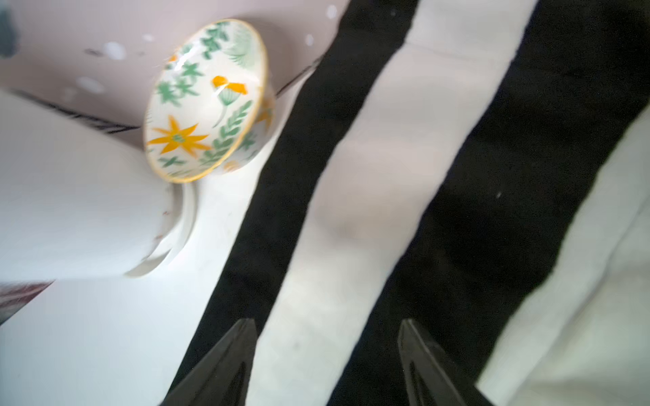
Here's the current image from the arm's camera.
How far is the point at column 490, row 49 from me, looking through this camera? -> 6.0 inches
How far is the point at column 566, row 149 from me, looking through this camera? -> 4.9 inches
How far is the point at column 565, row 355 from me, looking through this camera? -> 4.3 inches
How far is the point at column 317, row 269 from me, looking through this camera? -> 6.8 inches
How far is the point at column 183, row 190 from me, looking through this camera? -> 8.5 inches
